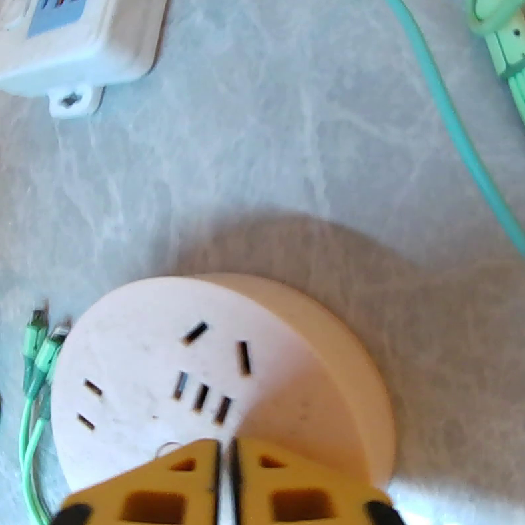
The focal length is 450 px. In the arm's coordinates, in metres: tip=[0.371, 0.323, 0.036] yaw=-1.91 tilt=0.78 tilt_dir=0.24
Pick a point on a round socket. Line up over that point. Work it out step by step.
Round socket: pixel (218, 380)
Where the gripper would land: (229, 433)
Error right in the picture ≈ -0.002 m
Error up in the picture ≈ 0.013 m
Picture right, in the arm's axes = (cos(yaw), sin(yaw)) = (cos(-1.91), sin(-1.91)) = (-0.333, -0.943)
Picture up, in the arm's axes = (-sin(yaw), cos(yaw)) = (0.943, -0.333)
Move = error right × picture right + error up × picture up = -0.002 × (-0.333, -0.943) + 0.013 × (0.943, -0.333) = (0.013, -0.002) m
Target = tip + move = (0.371, 0.323) + (0.013, -0.002) = (0.384, 0.321) m
Length of the move = √(0.013² + (-0.002)²) = 0.013 m
Lined up before the move (within 0.02 m)? 0.013 < 0.02, so yes
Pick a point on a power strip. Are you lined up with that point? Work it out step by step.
Power strip: pixel (85, 19)
Where the gripper would land: (229, 433)
Error right in the picture ≈ -0.050 m
Error up in the picture ≈ 0.120 m
Picture right, in the arm's axes = (cos(yaw), sin(yaw)) = (cos(-1.91), sin(-1.91)) = (-0.333, -0.943)
Picture up, in the arm's axes = (-sin(yaw), cos(yaw)) = (0.943, -0.333)
Move = error right × picture right + error up × picture up = -0.050 × (-0.333, -0.943) + 0.120 × (0.943, -0.333) = (0.130, 0.007) m
Target = tip + move = (0.371, 0.323) + (0.130, 0.007) = (0.501, 0.330) m
Length of the move = √(0.130² + 0.007²) = 0.130 m
Lined up (within 0.02 m)? 0.130 ≥ 0.02, so no
